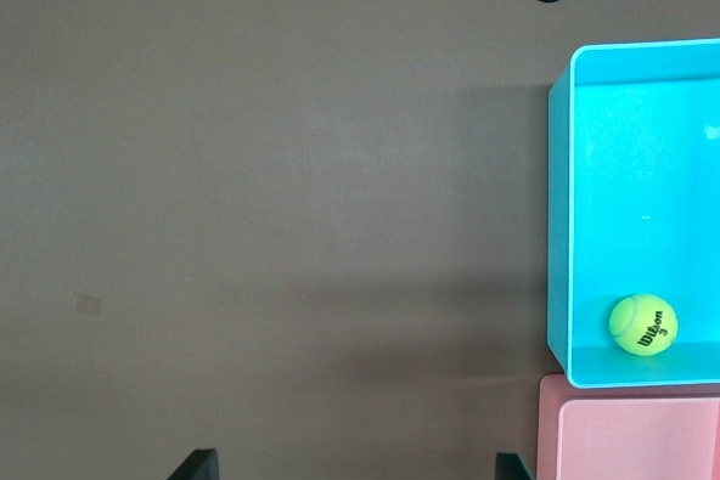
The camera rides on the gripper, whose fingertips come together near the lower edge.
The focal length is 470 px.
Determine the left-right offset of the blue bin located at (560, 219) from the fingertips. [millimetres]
right 184 millimetres
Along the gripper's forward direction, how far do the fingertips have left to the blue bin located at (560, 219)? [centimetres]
about 32.4 centimetres
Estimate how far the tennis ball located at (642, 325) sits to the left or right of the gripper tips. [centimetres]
right 28.0 centimetres
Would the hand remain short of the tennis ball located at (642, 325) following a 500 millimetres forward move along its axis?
nope
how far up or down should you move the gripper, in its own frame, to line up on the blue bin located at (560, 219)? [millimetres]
up 98 millimetres
